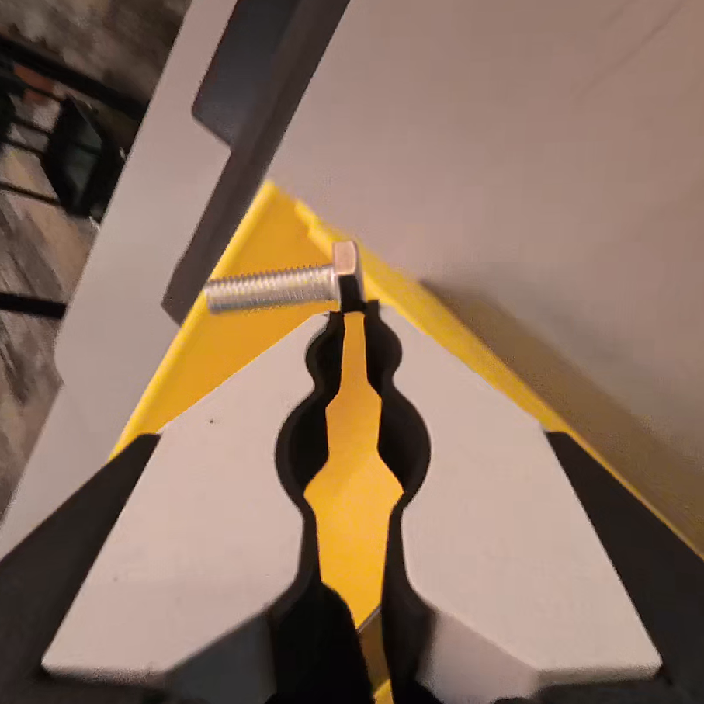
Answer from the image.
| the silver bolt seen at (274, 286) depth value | 5.8 inches |
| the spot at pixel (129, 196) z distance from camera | 21.4 inches |
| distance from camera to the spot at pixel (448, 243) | 12.5 inches |
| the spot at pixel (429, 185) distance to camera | 13.0 inches |
